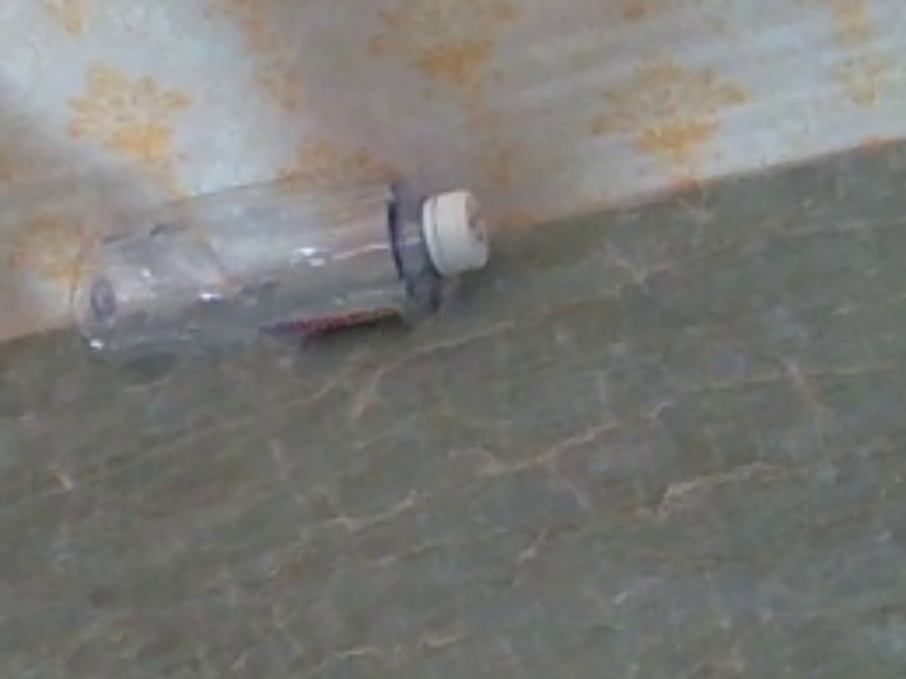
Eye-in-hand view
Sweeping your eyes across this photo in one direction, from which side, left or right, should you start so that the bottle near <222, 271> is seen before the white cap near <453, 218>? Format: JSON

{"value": "left"}

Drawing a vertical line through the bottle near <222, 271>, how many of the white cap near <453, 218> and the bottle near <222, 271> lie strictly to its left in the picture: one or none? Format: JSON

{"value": "none"}

